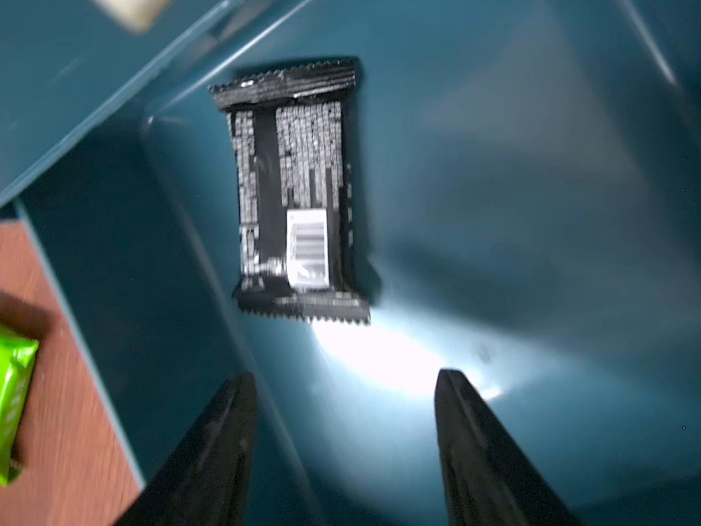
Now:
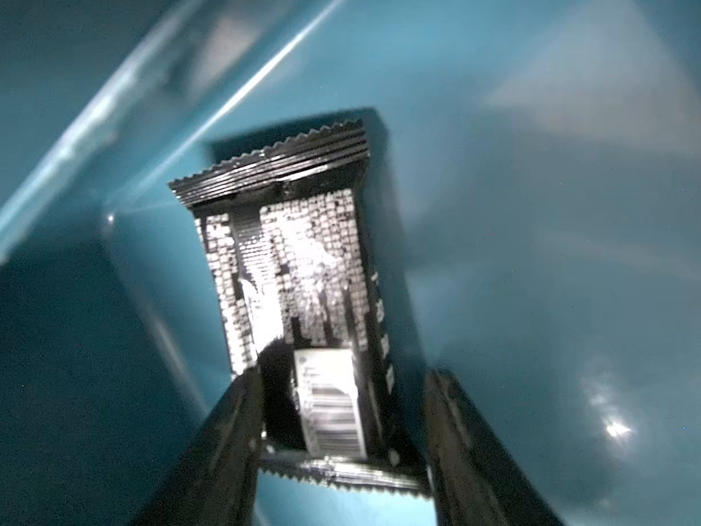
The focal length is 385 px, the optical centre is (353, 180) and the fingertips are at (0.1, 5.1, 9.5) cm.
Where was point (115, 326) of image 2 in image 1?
[149, 204]
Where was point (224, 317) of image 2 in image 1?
[240, 183]
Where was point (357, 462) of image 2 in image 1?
[321, 292]
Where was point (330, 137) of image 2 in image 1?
[329, 69]
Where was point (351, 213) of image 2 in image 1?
[338, 118]
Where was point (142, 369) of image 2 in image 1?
[168, 237]
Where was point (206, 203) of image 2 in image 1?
[235, 105]
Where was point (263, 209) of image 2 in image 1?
[278, 110]
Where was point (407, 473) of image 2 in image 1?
[356, 299]
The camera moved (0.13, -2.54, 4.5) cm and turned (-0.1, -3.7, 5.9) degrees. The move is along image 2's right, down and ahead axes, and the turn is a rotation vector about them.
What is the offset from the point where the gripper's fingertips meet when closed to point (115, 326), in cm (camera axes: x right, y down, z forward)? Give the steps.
In image 1: (149, 204)
Lens distortion: small, but non-square pixels can throw off triangulation
Depth by eye ~ 11.6 cm
Right of the camera ~ -7.2 cm
Down from the camera ~ 4.1 cm
From the fingertips = (right, down, depth) - fingertips = (-7.2, 4.1, 11.6) - (0.1, 5.1, 9.5) = (-7.3, -1.0, 2.1) cm
Between the fingers? no
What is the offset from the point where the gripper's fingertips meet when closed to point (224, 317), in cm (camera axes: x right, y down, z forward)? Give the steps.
In image 1: (240, 183)
Lens distortion: small, but non-square pixels can throw off triangulation
Depth by eye ~ 10.1 cm
Right of the camera ~ -3.4 cm
Down from the camera ~ 3.4 cm
From the fingertips = (right, down, depth) - fingertips = (-3.4, 3.4, 10.1) - (0.1, 5.1, 9.5) = (-3.5, -1.7, 0.6) cm
Between the fingers? maybe
